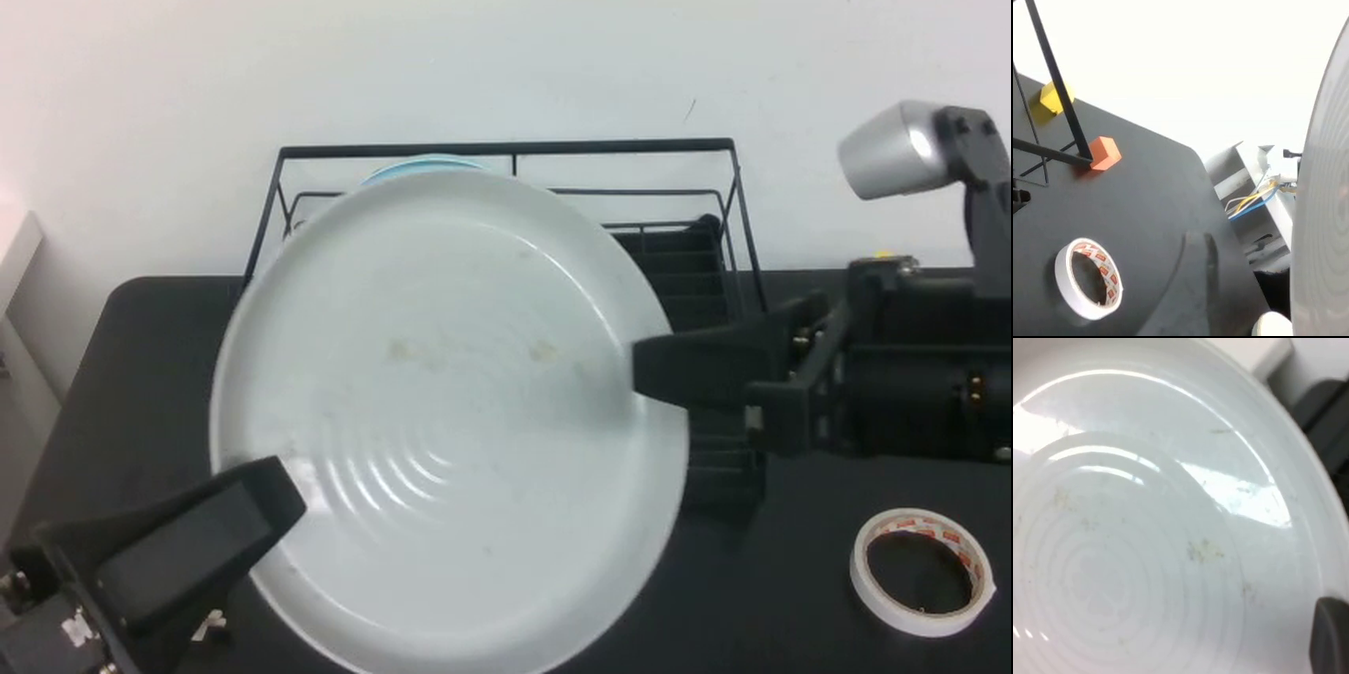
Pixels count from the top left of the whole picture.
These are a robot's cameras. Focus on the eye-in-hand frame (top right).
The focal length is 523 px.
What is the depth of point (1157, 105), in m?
0.999
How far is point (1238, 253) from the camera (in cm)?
105.9
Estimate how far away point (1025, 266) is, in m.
0.566
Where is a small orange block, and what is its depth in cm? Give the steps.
Location: (1104, 153)
Edge pixels: (1104, 136), (1106, 169)
Size in pixels = √((1106 − 1104)² + (169 − 136)²) = 33 px
Real size ≈ 5.1 cm
Distance from the camera = focal length × real size ÷ size in pixels = 523 × 5.1 ÷ 33 = 80.8 cm
